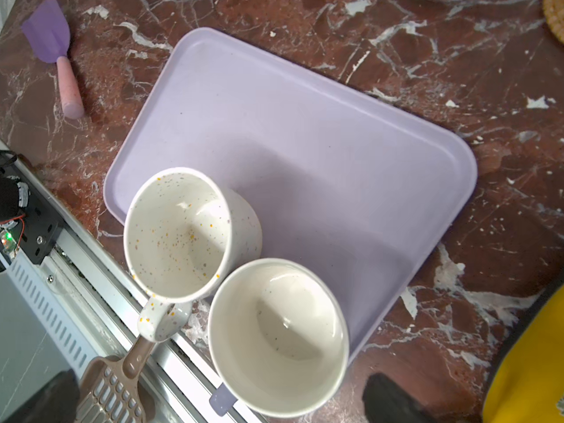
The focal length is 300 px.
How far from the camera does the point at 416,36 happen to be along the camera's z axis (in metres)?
0.283

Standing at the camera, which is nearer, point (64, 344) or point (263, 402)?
point (263, 402)

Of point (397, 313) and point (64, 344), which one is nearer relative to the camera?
point (397, 313)

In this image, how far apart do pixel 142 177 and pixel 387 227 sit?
0.254 metres

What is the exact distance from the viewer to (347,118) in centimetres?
28.2

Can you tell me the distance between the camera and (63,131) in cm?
36.6

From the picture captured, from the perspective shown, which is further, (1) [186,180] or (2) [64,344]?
(2) [64,344]

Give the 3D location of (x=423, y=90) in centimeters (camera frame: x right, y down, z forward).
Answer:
(11.0, -9.2, 27.6)

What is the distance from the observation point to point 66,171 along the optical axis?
0.354 metres

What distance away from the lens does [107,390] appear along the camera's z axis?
0.967 feet

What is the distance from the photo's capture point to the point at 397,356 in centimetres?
25.2

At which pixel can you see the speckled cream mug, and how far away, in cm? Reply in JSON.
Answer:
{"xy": [177, 238], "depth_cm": 27.3}

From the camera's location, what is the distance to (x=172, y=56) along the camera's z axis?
0.321m

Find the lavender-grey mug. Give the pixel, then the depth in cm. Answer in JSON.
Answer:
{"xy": [278, 338], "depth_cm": 26.2}

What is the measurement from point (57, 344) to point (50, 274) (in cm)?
8.3

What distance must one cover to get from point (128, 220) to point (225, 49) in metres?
0.210

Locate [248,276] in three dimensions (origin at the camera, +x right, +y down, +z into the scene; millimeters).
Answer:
(-26, 44, 217)

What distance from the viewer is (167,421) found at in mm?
278

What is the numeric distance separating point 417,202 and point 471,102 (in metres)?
0.082
